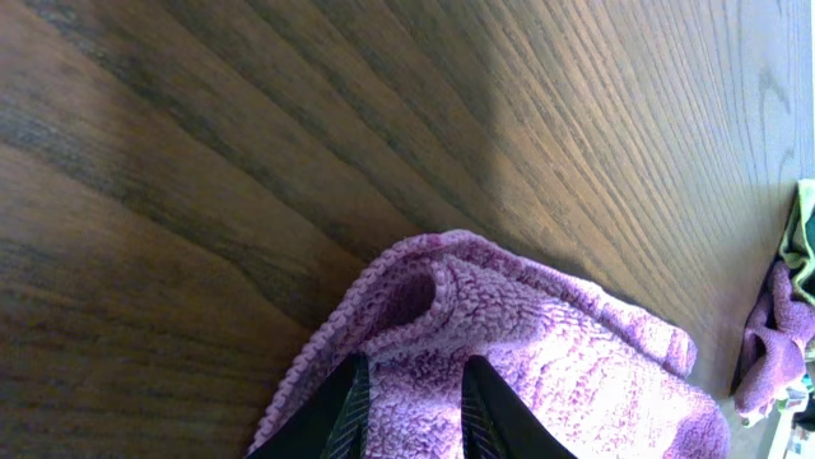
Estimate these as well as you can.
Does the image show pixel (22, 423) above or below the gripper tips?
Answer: below
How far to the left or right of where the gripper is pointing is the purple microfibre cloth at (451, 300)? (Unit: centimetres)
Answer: right: 1.1 cm
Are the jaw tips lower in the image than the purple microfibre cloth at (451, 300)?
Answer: yes
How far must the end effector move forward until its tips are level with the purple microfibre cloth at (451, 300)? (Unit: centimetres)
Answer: 1.0 cm
